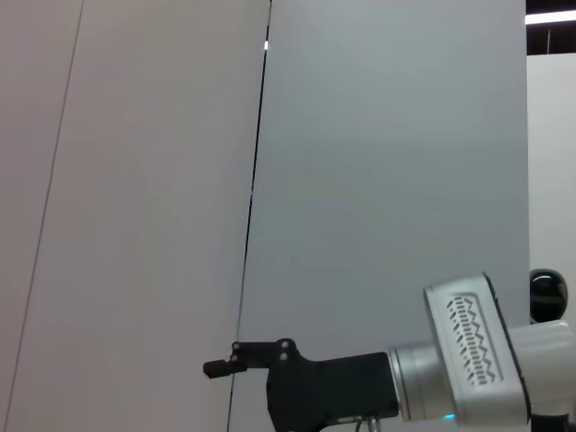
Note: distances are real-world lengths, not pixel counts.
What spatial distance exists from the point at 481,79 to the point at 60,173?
2.006 ft

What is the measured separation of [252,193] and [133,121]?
31.1 cm

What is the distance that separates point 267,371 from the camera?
0.806 m

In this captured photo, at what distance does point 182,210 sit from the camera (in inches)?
27.59

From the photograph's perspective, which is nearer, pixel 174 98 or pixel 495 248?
pixel 174 98

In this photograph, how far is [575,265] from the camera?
261.7cm

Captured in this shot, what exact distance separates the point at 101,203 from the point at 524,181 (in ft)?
1.834

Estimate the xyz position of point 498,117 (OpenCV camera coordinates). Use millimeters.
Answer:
(302, -141, 816)

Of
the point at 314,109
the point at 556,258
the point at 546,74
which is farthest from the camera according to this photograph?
the point at 546,74

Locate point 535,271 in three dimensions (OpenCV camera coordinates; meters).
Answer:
(0.918, 0.208, 2.112)

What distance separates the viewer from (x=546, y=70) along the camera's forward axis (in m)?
3.042

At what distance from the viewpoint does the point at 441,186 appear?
0.811m

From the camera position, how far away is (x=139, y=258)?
61.8 centimetres

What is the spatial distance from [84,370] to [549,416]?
6.528 ft

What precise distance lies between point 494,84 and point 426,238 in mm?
251

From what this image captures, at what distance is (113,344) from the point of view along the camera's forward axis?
573 mm

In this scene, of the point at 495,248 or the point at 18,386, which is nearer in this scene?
the point at 18,386

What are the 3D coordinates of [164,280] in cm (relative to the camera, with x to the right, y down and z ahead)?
(-14.5, 7.6, 66.1)

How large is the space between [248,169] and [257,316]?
0.231m

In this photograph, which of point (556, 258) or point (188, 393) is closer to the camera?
point (188, 393)

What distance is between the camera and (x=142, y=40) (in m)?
0.630

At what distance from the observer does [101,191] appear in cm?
56.2

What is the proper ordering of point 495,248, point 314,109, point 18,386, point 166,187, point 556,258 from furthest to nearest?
point 556,258 → point 314,109 → point 495,248 → point 166,187 → point 18,386
